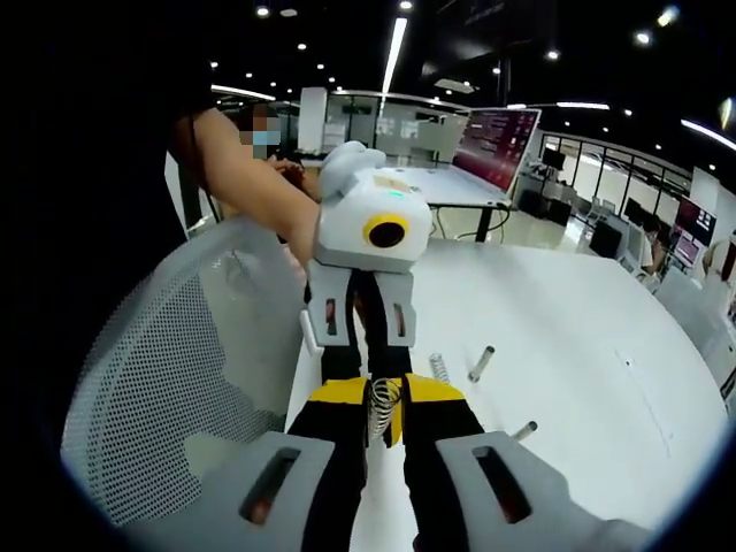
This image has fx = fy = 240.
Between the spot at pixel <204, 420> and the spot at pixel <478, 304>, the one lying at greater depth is the spot at pixel <478, 304>.
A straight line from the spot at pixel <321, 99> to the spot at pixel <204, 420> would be 601.8 cm long.
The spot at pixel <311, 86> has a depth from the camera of 432.2 cm.
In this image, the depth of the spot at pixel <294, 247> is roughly 21.8 cm.
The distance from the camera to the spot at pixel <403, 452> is 19.4 cm.
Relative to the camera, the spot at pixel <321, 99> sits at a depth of 445.5 cm.
